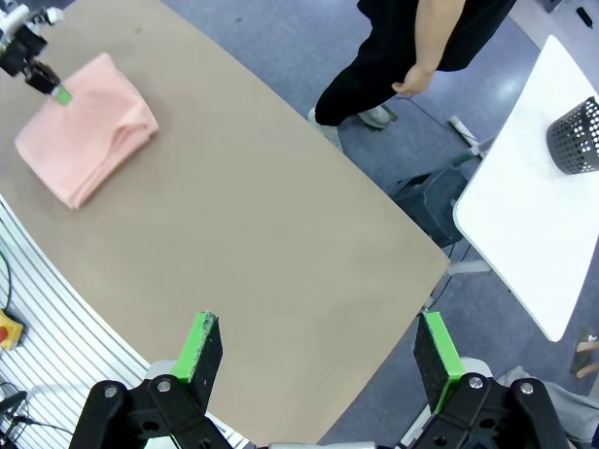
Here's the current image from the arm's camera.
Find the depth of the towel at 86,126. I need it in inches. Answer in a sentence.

Along the camera's viewing axis, the towel at 86,126 is 22.1 in out.

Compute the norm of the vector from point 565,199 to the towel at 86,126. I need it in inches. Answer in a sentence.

The direct distance between point 565,199 and the towel at 86,126 works out to 53.8 in.

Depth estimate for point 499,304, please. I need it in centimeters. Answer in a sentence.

Relative to the camera, point 499,304 sits at a depth of 183.0 cm.

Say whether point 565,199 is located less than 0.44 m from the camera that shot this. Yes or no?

No

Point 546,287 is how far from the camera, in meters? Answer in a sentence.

Point 546,287 is at a depth of 0.876 m.

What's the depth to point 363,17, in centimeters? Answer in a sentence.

The distance from the camera to point 363,17 is 194.8 cm.

